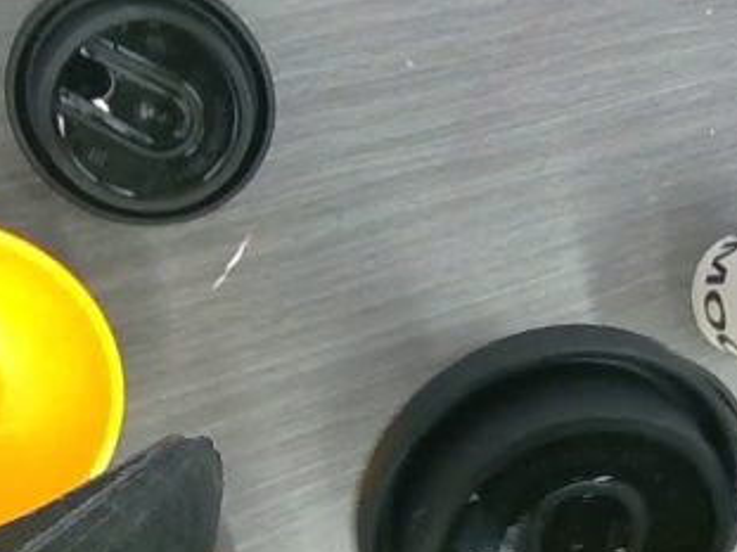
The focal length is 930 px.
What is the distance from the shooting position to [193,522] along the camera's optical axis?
0.139m

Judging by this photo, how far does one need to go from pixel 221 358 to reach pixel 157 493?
0.854 feet

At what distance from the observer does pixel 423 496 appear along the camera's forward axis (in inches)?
7.17

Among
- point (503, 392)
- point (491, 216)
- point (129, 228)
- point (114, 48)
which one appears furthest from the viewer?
point (491, 216)

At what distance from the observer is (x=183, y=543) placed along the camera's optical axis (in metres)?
0.135

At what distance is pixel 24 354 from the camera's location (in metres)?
0.345

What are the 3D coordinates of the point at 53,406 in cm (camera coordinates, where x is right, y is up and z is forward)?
(-10.9, -4.6, 34.2)

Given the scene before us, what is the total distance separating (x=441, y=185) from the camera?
40.7 centimetres

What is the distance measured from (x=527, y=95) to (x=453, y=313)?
10.3cm

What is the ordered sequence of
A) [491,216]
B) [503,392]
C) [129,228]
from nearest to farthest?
[503,392], [129,228], [491,216]

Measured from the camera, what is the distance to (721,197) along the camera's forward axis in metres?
0.440

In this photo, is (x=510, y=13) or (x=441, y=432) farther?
(x=510, y=13)

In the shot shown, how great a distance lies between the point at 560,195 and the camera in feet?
1.377

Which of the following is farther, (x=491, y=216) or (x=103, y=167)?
(x=491, y=216)

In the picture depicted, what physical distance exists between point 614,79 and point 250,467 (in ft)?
0.781

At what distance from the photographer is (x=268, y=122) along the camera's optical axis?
1.161ft

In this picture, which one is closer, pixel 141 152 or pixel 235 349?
pixel 141 152

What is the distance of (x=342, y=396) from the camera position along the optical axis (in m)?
0.395

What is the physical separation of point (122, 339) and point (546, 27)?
226 millimetres

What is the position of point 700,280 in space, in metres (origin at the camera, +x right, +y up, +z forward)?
(0.157, -0.002, 0.426)

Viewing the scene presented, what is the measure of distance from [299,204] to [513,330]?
0.359ft

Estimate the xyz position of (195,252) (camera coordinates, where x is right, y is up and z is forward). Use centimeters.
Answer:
(-6.7, 0.9, 38.3)

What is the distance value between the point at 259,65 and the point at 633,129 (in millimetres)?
182
